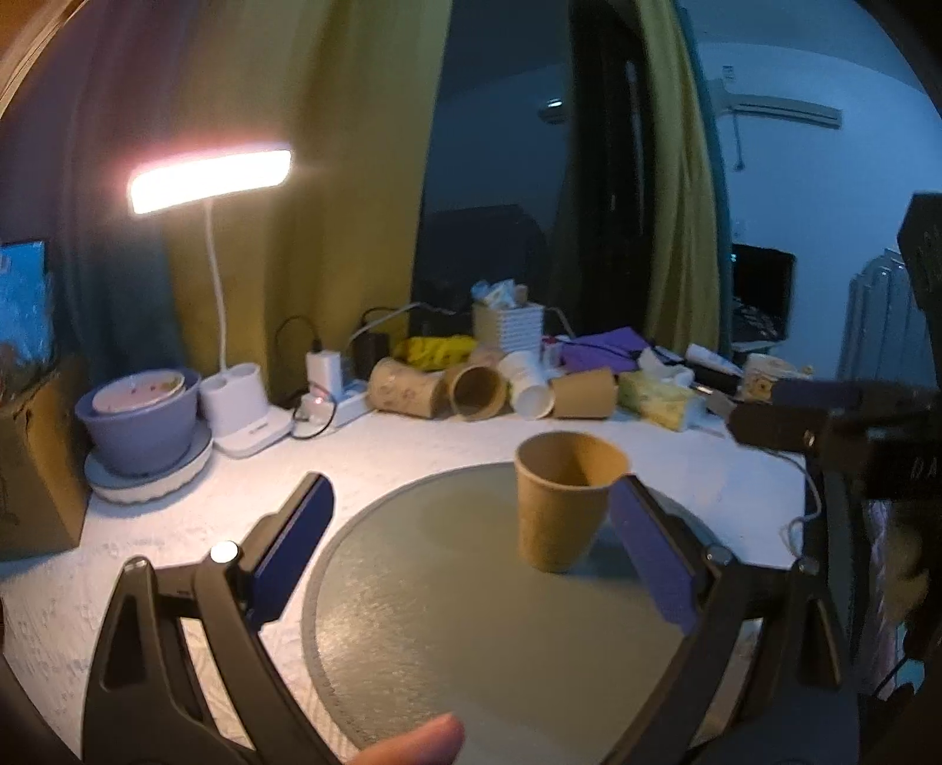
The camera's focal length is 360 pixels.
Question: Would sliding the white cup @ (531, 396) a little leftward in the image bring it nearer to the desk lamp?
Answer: Yes.

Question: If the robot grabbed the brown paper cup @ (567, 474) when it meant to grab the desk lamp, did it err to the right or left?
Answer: Right.

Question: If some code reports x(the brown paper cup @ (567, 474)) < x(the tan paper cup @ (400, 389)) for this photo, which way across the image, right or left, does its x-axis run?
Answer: Left.

